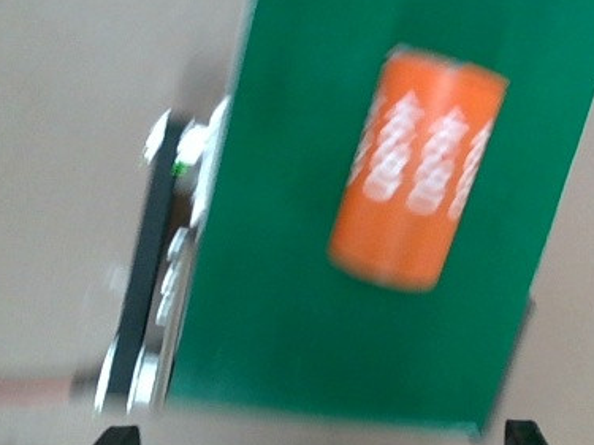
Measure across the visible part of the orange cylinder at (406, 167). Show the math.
Real size ≈ 4.7 cm
Edges: (357, 152), (469, 188)
Apparent size = √((469 - 357)² + (188 - 152)²) = 118 px
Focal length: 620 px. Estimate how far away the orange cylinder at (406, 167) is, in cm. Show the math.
Distance = focal length × real size / apparent size = 620 × 4.7 / 118 = 24.7 cm
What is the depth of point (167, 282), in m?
0.259
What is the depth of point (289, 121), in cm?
24.2
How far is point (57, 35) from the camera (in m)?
0.280
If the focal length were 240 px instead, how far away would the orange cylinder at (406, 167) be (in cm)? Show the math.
Distance = focal length × real size / apparent size = 240 × 4.7 / 118 = 9.6 cm
